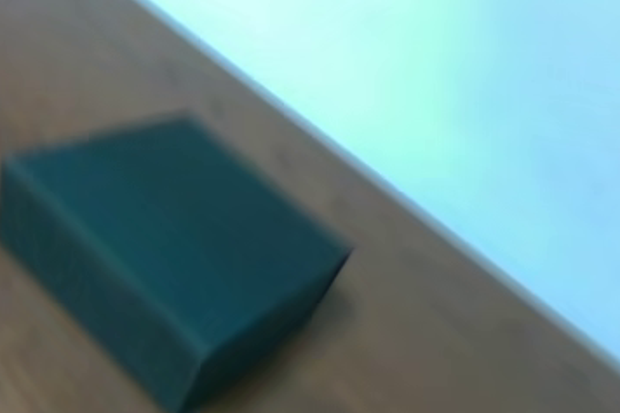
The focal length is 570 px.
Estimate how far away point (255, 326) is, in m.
0.376
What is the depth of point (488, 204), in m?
0.712
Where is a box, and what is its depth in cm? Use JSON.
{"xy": [166, 246], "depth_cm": 38.0}
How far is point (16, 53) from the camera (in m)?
0.606
